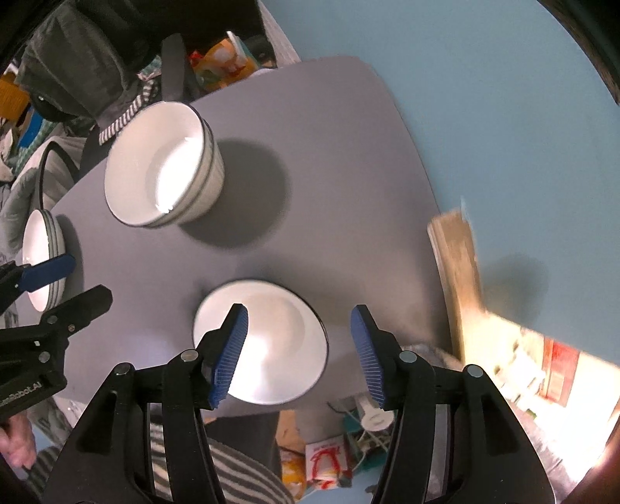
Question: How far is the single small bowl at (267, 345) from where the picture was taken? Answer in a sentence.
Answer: Looking through the camera, the single small bowl at (267, 345) is about 227 mm away.

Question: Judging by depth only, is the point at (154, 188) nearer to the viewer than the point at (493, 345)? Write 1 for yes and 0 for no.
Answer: 0

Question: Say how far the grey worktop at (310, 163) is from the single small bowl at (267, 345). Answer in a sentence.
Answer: Between the grey worktop at (310, 163) and the single small bowl at (267, 345), the distance is 187 mm.

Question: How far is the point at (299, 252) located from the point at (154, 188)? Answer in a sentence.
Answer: The point at (154, 188) lies at a distance from the point at (299, 252) of about 172 mm.

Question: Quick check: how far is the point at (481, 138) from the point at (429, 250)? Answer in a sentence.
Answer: The straight-line distance between the point at (481, 138) and the point at (429, 250) is 126 mm.

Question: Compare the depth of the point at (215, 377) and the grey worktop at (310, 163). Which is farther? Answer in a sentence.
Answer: Of the pair the point at (215, 377) and the grey worktop at (310, 163), the one farther out is the grey worktop at (310, 163).

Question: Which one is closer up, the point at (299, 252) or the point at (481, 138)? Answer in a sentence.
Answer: Of the point at (481, 138) and the point at (299, 252), the one nearer the lens is the point at (481, 138).

